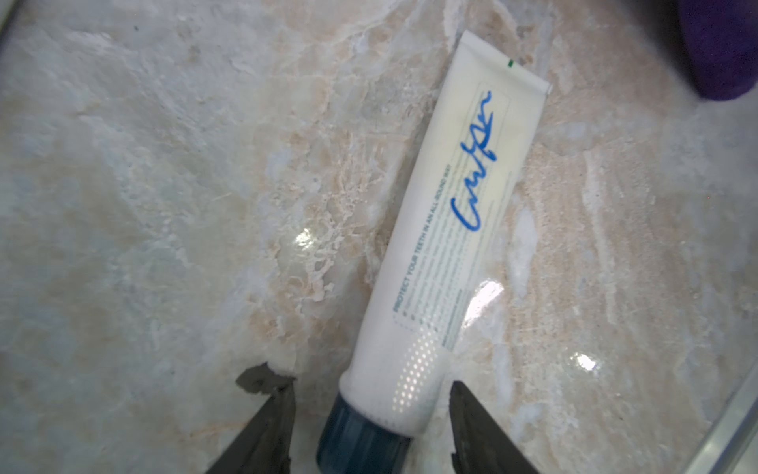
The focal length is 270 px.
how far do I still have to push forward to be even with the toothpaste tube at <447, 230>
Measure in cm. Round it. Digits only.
3
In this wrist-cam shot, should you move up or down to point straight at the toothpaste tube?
up
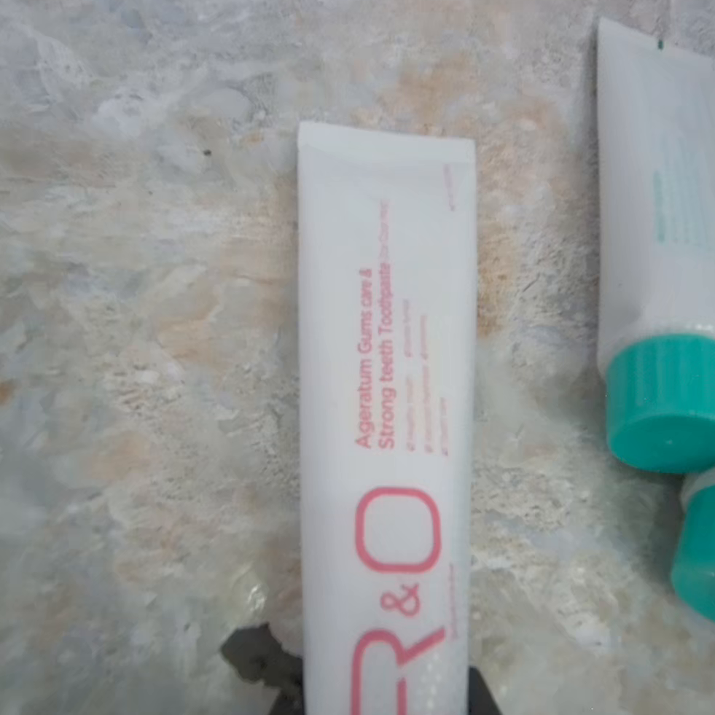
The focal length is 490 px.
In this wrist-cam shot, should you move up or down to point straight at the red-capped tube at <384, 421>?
up
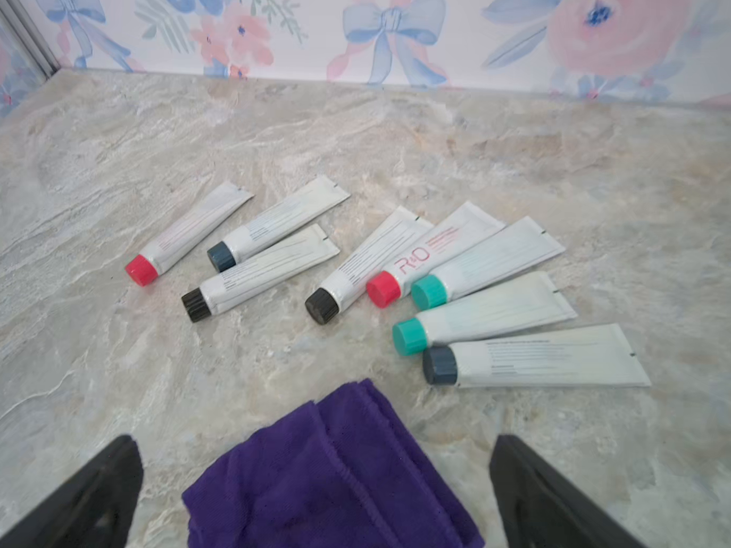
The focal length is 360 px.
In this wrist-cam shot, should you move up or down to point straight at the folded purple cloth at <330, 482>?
down
